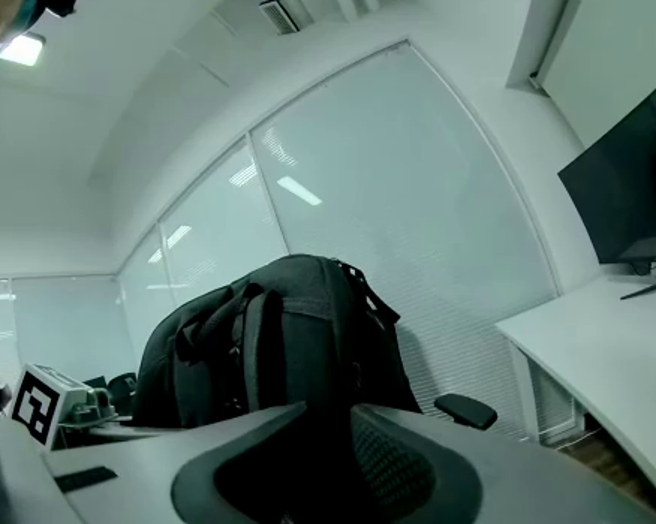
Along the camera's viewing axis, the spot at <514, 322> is 76 cm out.
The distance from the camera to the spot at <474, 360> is 90 cm.
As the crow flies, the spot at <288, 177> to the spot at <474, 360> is 141 cm.
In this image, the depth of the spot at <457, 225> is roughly 98 cm.
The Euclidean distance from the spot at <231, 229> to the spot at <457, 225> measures 135 cm.
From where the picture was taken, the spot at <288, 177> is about 134 cm away.
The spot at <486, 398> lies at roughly 85 cm from the camera.
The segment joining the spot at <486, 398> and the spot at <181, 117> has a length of 311 cm.
